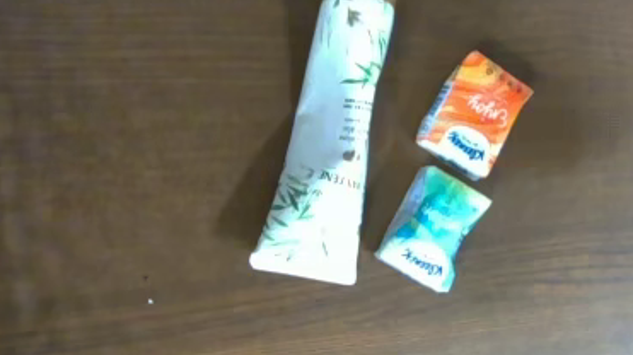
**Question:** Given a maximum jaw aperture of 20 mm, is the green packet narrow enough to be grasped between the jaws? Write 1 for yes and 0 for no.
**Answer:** 0

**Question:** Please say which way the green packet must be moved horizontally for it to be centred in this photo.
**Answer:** Left

